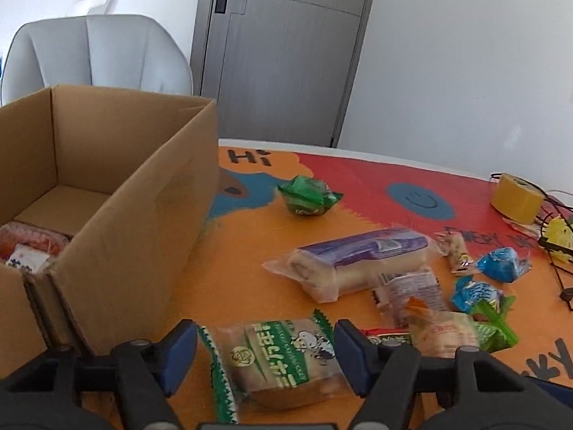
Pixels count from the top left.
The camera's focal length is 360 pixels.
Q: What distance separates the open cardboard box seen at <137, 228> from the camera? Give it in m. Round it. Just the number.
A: 0.14
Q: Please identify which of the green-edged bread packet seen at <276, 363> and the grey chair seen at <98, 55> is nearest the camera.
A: green-edged bread packet
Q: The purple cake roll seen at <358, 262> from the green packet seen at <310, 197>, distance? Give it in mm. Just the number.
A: 88
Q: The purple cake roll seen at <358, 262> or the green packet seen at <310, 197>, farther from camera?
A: green packet
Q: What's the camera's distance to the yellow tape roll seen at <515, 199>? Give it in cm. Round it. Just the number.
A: 41
